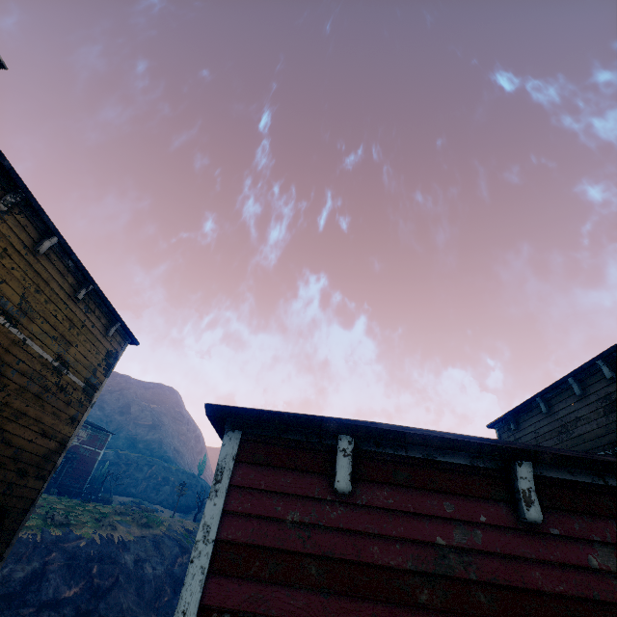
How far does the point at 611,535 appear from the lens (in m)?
2.88

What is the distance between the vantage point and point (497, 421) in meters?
12.2

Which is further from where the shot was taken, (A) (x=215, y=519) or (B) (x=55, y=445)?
(B) (x=55, y=445)

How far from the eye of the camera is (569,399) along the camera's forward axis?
9.25 meters

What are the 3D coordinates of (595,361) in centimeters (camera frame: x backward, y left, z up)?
(-830, -772, -141)

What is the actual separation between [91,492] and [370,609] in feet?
136

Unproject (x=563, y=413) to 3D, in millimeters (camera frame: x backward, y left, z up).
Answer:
(-9391, -7762, -3184)

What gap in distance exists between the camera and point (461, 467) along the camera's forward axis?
3.18 metres

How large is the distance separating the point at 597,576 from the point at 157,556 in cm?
2951

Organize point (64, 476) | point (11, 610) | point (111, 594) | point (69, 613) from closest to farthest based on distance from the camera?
1. point (11, 610)
2. point (69, 613)
3. point (111, 594)
4. point (64, 476)

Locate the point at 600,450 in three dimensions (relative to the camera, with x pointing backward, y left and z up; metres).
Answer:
(-8.08, -7.64, -3.72)

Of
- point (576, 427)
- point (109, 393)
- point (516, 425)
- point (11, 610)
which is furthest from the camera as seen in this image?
point (109, 393)

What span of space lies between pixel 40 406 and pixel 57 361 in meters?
1.11

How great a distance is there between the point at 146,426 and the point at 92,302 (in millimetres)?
68450

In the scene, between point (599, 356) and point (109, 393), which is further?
point (109, 393)

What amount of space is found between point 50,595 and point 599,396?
27.1 m

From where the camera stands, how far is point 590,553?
9.15 feet

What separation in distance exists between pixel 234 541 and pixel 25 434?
7558 mm

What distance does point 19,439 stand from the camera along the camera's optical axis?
280 inches

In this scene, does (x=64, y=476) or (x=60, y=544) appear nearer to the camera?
(x=60, y=544)

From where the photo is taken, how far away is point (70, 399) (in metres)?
8.48

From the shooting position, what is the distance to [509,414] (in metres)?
11.5

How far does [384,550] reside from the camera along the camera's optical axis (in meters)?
2.73
